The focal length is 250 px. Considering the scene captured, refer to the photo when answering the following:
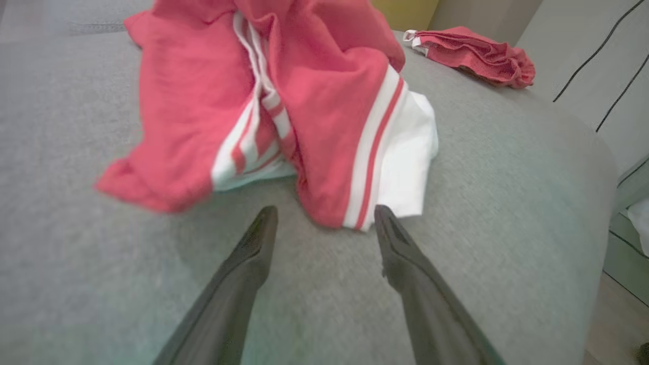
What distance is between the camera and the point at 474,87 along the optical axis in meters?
0.307

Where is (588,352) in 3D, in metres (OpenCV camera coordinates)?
(0.142, 0.085, 0.122)

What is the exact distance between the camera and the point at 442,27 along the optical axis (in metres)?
0.747

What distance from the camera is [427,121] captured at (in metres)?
0.140

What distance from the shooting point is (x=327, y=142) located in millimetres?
111

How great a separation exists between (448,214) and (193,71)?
0.152 m

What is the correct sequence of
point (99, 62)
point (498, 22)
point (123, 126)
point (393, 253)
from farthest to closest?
point (498, 22) > point (99, 62) > point (123, 126) > point (393, 253)

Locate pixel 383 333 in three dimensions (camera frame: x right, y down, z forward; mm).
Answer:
(24, 56, 98)

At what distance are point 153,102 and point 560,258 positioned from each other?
241 millimetres

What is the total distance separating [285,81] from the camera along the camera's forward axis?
0.110 metres

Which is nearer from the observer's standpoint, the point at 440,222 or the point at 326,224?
the point at 326,224

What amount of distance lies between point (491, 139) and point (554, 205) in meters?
0.075

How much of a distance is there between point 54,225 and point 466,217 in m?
0.202

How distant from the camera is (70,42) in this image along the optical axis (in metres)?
0.197

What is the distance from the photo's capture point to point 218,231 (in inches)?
4.15

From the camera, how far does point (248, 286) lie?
73 millimetres

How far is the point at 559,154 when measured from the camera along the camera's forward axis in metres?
0.254

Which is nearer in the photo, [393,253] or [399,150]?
[393,253]

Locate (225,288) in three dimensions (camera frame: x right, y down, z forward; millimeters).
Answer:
(-27, 26, 67)

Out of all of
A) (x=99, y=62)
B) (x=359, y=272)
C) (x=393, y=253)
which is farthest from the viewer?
(x=99, y=62)

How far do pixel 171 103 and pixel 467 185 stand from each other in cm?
17.9

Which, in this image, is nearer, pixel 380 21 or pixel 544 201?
pixel 380 21

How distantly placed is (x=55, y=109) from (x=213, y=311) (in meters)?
0.161
